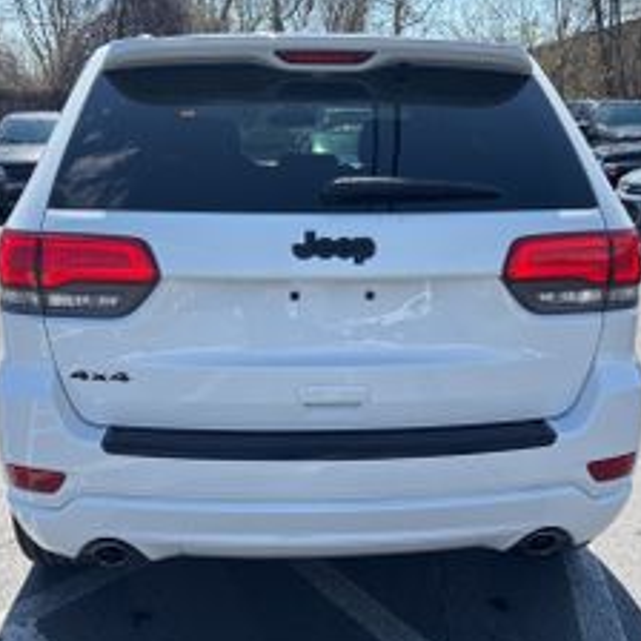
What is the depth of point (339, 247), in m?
1.99
